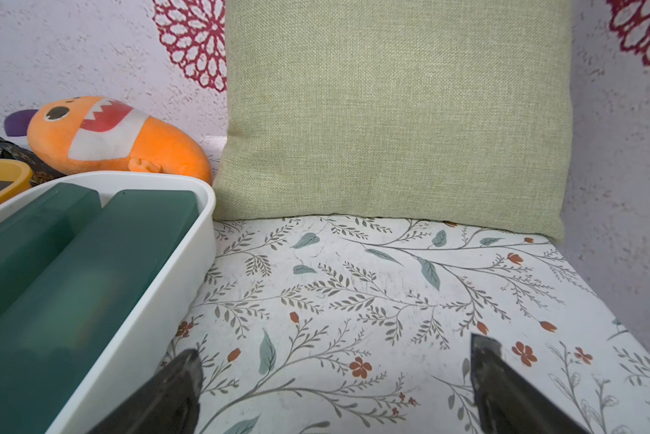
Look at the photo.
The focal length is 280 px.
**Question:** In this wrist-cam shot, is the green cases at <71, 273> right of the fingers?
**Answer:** Nope

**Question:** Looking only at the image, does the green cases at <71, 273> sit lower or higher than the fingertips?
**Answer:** Higher

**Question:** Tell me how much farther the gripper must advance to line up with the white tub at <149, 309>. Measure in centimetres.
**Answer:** Roughly 5.6 centimetres

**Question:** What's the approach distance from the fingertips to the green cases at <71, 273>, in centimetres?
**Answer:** Roughly 9.0 centimetres

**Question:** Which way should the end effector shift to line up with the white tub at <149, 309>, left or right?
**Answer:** Left

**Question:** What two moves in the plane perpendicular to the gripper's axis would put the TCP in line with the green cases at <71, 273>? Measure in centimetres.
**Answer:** Left: 18.5 centimetres, then down: 3.7 centimetres

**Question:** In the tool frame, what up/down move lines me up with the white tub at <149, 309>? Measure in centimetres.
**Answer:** Down: 3.3 centimetres

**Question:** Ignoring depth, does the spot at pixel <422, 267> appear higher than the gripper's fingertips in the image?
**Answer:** Yep

